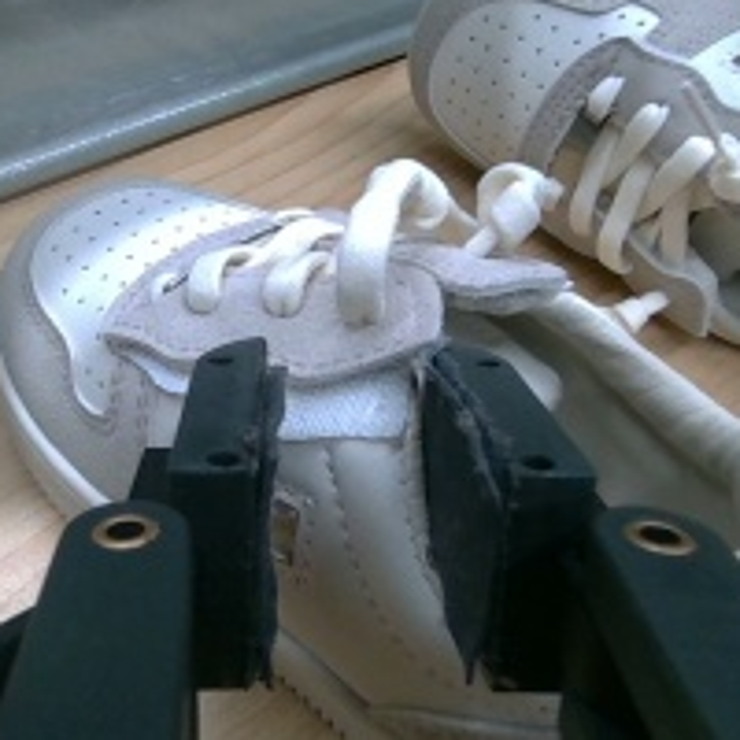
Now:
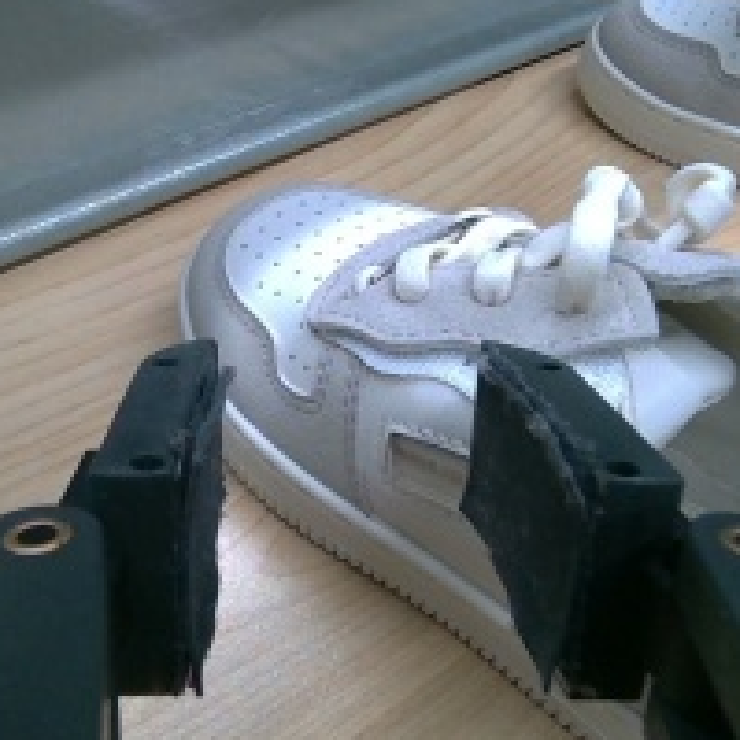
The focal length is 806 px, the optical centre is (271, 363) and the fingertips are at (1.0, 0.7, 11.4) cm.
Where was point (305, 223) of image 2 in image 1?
[122, 223]
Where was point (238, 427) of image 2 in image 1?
[39, 447]
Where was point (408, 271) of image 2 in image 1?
[201, 279]
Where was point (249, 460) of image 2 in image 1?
[52, 483]
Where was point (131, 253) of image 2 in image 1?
out of view
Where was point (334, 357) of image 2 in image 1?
[126, 372]
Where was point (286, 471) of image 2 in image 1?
[85, 495]
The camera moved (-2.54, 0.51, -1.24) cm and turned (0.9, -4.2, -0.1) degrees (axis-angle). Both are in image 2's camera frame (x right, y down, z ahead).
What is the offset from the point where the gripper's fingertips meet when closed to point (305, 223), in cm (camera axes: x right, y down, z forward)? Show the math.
Match in image 1: (122, 223)
Lens distortion: small
Without the rotation = (122, 223) rotated by (-0.9, 4.2, 0.1) degrees = (183, 237)
Parallax in x = 183 - 305 = -122 px
Pixels from centre = 183 - 271 = -88 px
Depth = (focal length * move right - pixels from centre * move ahead) / parallax = (806 * (-2.54) - (-88) * (-1.24)) / (-122) = (-2047.24 - 109.12) / (-122) = -2156.36 / (-122) = 17.7 cm
Right of the camera = (x - centre x) * depth / focal length = (305 - 271) * 17.7 / 806 = 0.7 cm
Down from the camera = (y - centre y) * depth / focal length = (223 - 363) * 17.7 / 806 = -3.1 cm
From the fingertips = (right, down, depth) - fingertips = (0.7, -3.1, 17.7) - (1.0, 0.7, 11.4) = (-0.3, -3.8, 6.3) cm
Between the fingers? no
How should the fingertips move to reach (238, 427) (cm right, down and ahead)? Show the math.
Match in image 1: (39, 447)
Lens distortion: small
Without the rotation = (39, 447) rotated by (-0.9, 4.2, 0.1) degrees = (101, 458)
Parallax in x = 101 - 238 = -137 px
Pixels from centre = 101 - 271 = -170 px
Depth = (focal length * move right - pixels from centre * move ahead) / parallax = (806 * (-2.54) - (-170) * (-1.24)) / (-137) = (-2047.24 - 210.8) / (-137) = -2258.04 / (-137) = 16.5 cm
Right of the camera = (x - centre x) * depth / focal length = (238 - 271) * 16.5 / 806 = -0.7 cm
Down from the camera = (y - centre y) * depth / focal length = (427 - 363) * 16.5 / 806 = 1.3 cm
From the fingertips = (right, down, depth) - fingertips = (-0.7, 1.3, 16.5) - (1.0, 0.7, 11.4) = (-1.7, 0.6, 5.1) cm
Between the fingers? no
